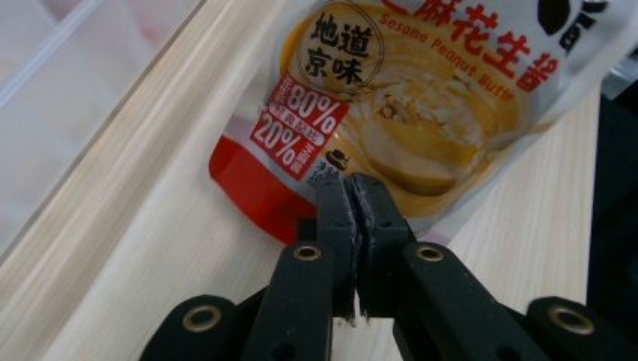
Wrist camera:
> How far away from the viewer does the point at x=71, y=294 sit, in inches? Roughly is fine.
The depth is 4 inches.
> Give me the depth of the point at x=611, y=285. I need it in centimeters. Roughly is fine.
Its depth is about 22 centimeters.
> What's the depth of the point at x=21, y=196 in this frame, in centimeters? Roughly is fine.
That's 10 centimeters.
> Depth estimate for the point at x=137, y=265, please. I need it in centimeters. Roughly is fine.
12 centimeters, roughly.
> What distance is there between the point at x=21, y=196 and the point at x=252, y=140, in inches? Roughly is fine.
Somewhere around 3 inches.
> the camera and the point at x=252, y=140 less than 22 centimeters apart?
Yes.
